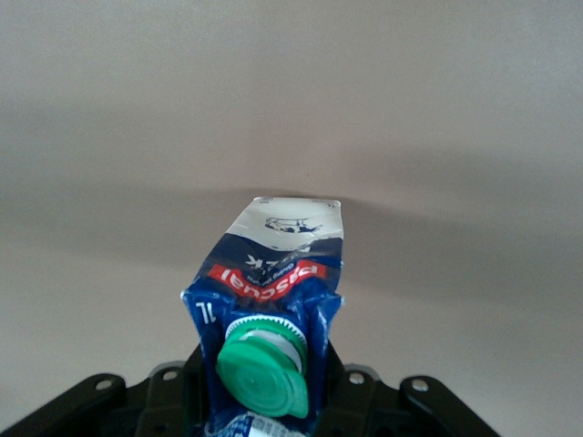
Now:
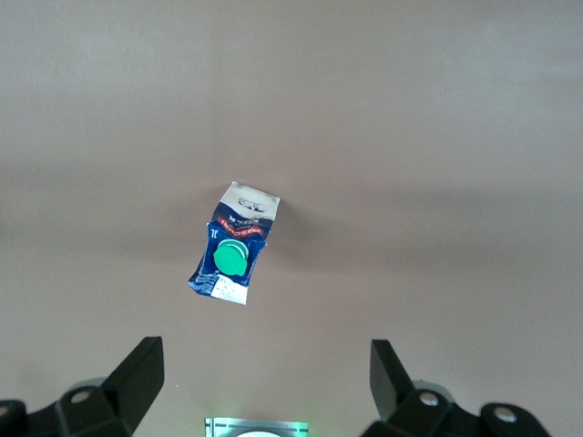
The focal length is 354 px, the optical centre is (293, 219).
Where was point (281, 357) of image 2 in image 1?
hidden
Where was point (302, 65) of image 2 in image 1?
out of view
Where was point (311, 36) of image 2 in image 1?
out of view
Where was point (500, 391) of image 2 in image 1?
out of view
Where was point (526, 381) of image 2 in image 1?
out of view
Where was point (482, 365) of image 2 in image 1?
out of view
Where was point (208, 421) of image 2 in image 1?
out of view
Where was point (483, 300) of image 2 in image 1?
out of view
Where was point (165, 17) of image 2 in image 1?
out of view
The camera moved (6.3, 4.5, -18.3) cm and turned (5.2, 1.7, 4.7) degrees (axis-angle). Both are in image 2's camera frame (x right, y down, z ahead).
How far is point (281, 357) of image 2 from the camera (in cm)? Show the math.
Same point in image 1: hidden, so can't triangulate
Estimated depth: about 61.4 cm
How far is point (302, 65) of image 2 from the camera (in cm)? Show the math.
Same point in image 1: out of view, so can't triangulate
Estimated depth: about 46.7 cm
